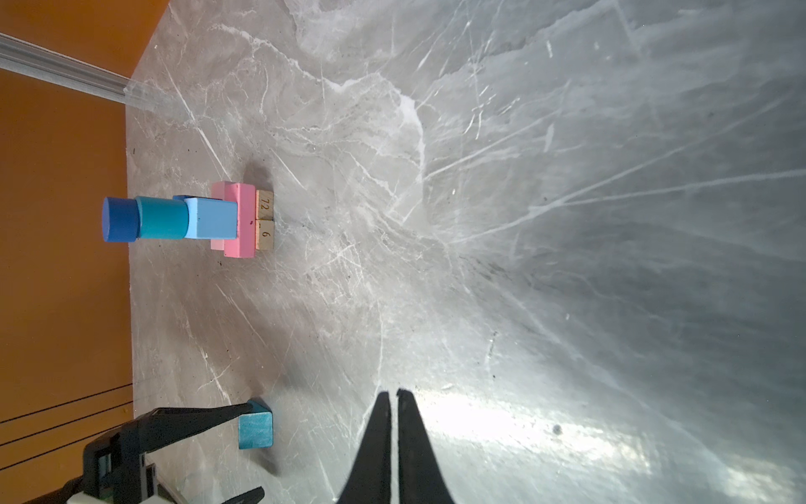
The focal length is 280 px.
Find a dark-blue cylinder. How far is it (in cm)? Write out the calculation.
Position in the image: (120, 219)
Opposite edges: (120, 198), (120, 242)
Apparent span = 242 - 198 = 44 px
Physical span ≈ 2.9 cm
Depth = focal length × physical span / apparent span = 280 × 2.9 / 44 = 18.5 cm
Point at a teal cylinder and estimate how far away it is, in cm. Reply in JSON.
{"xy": [160, 219], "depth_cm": 21.2}
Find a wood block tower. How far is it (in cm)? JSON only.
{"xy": [196, 219], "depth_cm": 21.8}
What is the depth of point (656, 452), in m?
0.105
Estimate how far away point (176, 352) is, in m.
0.421
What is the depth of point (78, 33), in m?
0.523
